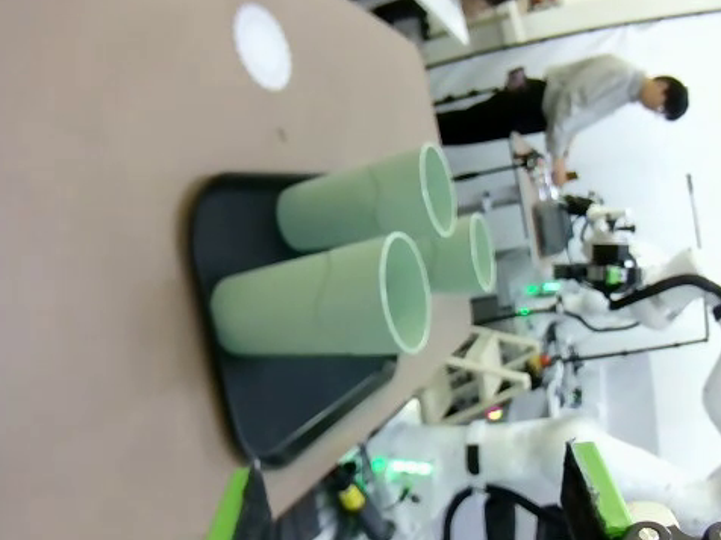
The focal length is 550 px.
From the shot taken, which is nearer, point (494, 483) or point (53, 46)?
point (53, 46)

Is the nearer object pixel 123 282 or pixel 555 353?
pixel 123 282

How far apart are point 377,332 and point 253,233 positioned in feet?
0.631

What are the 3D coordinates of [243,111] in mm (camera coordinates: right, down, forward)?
(-114, -153, 511)

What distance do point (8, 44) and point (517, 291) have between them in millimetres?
2537

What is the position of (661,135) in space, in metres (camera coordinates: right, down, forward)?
(1.834, -0.822, 2.962)

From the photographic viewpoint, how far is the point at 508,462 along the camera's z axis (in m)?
0.912

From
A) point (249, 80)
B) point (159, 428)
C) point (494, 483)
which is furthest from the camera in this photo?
point (494, 483)

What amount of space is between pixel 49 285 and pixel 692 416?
382.4 cm

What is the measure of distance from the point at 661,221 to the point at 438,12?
108.58 inches

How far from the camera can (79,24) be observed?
1.113 feet

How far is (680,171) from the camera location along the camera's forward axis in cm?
308.9

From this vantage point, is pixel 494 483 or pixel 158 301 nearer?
pixel 158 301

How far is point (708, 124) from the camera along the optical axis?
289.0cm

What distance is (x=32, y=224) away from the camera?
0.299 metres

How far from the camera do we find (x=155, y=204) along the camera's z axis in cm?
39.9

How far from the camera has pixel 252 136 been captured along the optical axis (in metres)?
0.521

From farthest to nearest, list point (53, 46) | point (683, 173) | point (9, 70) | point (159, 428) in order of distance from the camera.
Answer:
point (683, 173) > point (159, 428) > point (53, 46) > point (9, 70)

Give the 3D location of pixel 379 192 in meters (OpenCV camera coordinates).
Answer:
(0.016, -0.066, 0.472)

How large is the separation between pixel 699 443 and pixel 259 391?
3.791 metres

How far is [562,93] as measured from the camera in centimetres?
208.3

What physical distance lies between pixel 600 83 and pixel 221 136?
1993 millimetres

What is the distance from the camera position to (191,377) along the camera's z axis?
40.9 cm
